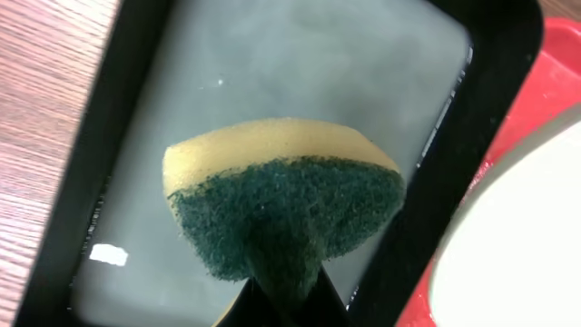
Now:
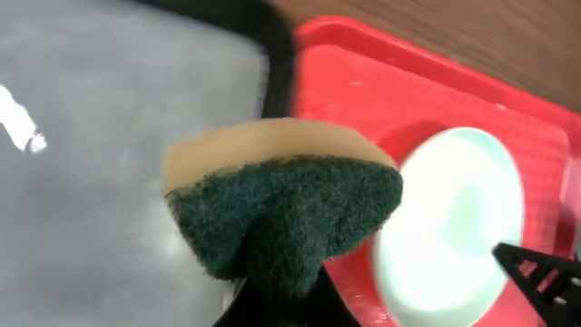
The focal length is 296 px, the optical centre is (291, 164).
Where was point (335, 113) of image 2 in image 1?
[514, 123]
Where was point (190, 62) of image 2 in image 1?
[403, 41]
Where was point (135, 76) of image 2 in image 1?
[354, 44]
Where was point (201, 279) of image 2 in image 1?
hidden
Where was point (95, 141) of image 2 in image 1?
[306, 96]
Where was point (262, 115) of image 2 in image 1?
[450, 108]
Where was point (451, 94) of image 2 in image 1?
out of view
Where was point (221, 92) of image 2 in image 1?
[419, 76]
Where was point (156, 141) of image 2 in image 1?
[352, 108]
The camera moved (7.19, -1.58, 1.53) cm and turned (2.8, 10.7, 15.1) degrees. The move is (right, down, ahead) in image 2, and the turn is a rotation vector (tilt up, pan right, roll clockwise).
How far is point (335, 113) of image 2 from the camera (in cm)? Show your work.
In image 1: (514, 123)
Lens distortion: small
Corrected for the turn = (514, 123) rotated by (-2.8, -10.7, -15.1) degrees = (422, 98)
Shift in x = 422 - 335 = 87 px
Pixels from centre = 422 - 291 = 131 px
Depth = (focal length * move right - pixels from centre * move ahead) / shift = (296 * 7.19 - 131 * 1.53) / 87 = (2128.24 - 200.43) / 87 = 1927.81 / 87 = 22.2 cm
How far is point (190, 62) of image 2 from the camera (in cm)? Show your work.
In image 1: (403, 41)
Lens distortion: small
Corrected for the turn = (403, 41) rotated by (-2.8, -10.7, -15.1) degrees = (311, 46)
Shift in x = 311 - 190 = 121 px
Pixels from centre = 311 - 291 = 20 px
Depth = (focal length * move right - pixels from centre * move ahead) / shift = (296 * 7.19 - 20 * 1.53) / 121 = (2128.24 - 30.6) / 121 = 2097.64 / 121 = 17.3 cm
